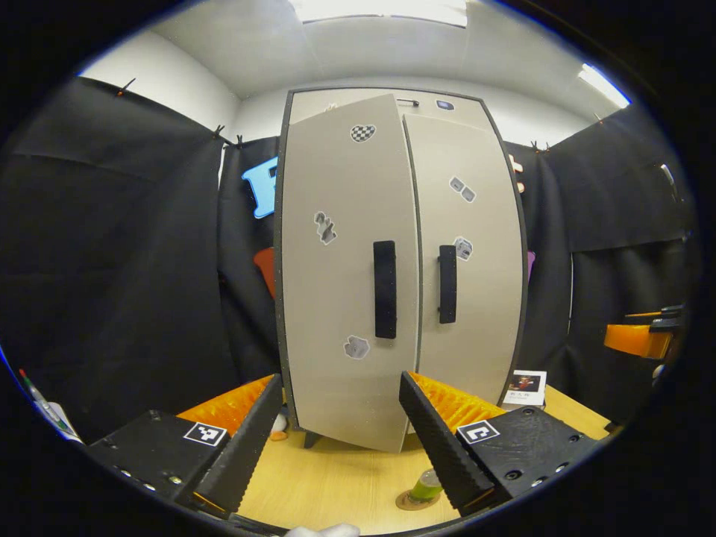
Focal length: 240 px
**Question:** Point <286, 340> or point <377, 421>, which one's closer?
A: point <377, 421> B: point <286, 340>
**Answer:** A

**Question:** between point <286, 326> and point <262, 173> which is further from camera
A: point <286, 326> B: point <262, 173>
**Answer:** B

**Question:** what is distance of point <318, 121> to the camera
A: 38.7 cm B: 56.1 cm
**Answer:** A

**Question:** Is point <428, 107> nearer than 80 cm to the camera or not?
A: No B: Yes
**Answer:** B

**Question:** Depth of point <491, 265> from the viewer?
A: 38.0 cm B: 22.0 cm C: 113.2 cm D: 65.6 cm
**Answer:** A

